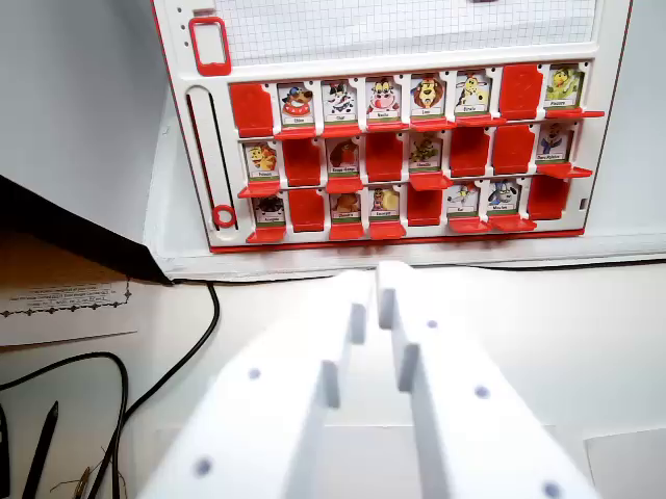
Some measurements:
What's the z-distance of the red-and-white game board near (406, 146) from the camera, in cm? Use a full sentence. -> Along the camera's viewing axis, the red-and-white game board near (406, 146) is 27.4 cm out.
Okay, the spot at pixel (100, 454) versus the printed paper sheet near (62, 301): which one's closer to the camera? Use a full sentence. -> In the comparison between the spot at pixel (100, 454) and the printed paper sheet near (62, 301), the closer to the camera is the spot at pixel (100, 454).
Find the real distance, not the image one, between the printed paper sheet near (62, 301) and the pale tabletop near (584, 344). In cm, please. Use a full sentence. -> Measured point to point, the printed paper sheet near (62, 301) and the pale tabletop near (584, 344) are 43.8 cm apart.
